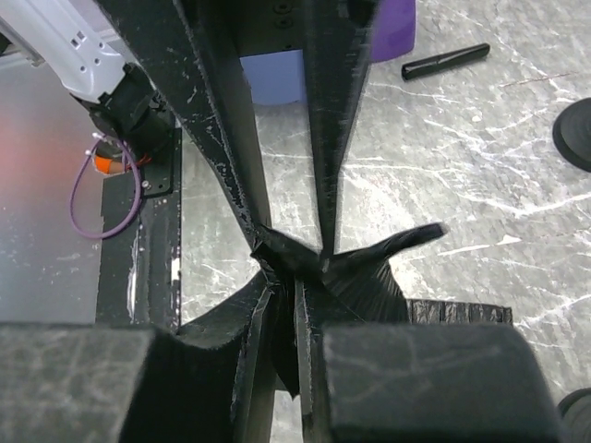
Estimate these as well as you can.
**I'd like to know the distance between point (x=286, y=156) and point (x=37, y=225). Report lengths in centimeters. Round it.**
About 40 centimetres.

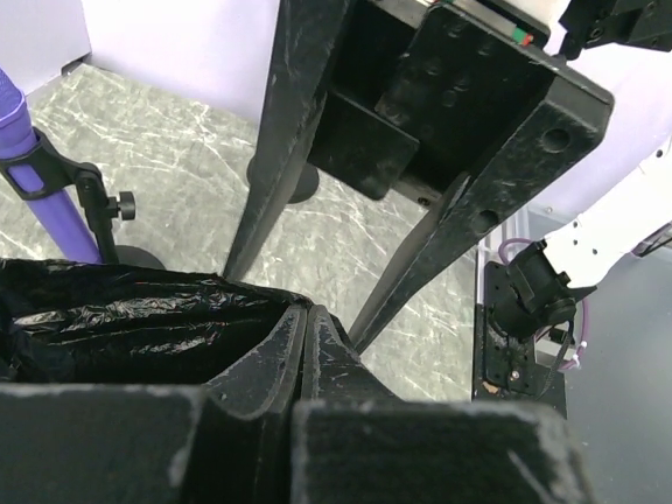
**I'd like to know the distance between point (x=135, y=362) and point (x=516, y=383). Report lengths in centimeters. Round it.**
About 54 centimetres.

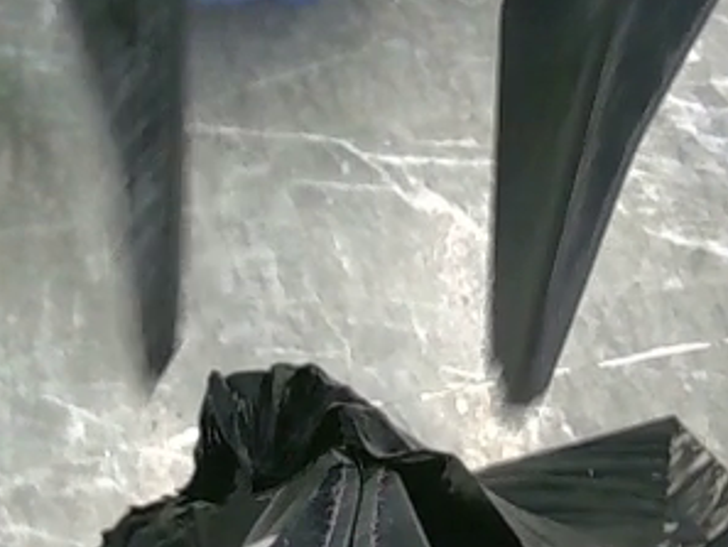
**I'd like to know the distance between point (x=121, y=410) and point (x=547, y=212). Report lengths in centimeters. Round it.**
About 43 centimetres.

